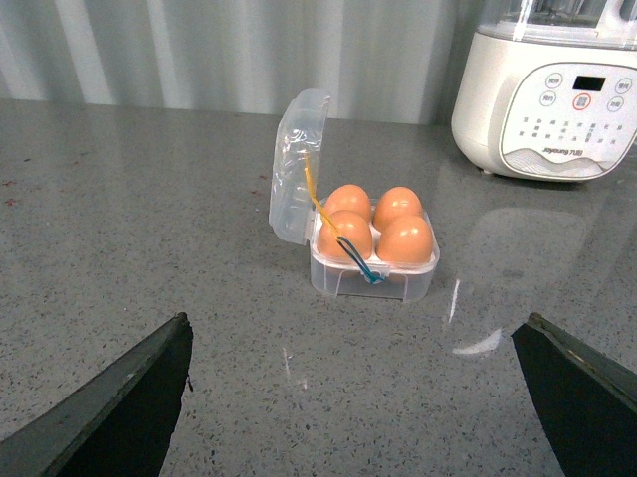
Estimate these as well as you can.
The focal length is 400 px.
For this image, determine the depth of point [556, 243]. [cm] Answer in JSON. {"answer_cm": 40.2}
For this image, determine the depth of point [409, 322]. [cm] Answer in JSON. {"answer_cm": 29.4}
For this image, determine the depth of point [62, 270]. [cm] Answer in JSON. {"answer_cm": 32.5}
For this image, determine the depth of point [128, 16]. [cm] Answer in JSON. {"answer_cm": 66.7}
